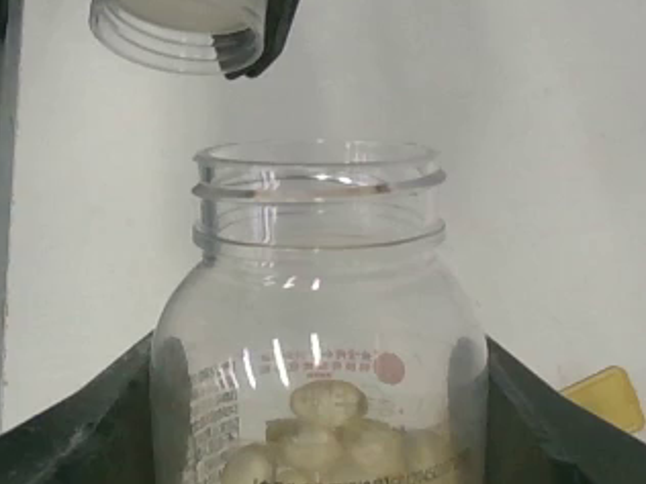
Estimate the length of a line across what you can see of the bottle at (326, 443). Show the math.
Real size ≈ 4.7 cm
Edge pixels: (156, 443), (485, 443)
Size in the image = 485 − 156 = 329 px
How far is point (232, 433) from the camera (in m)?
0.10
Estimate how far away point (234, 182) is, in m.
0.10
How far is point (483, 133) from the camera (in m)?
0.45
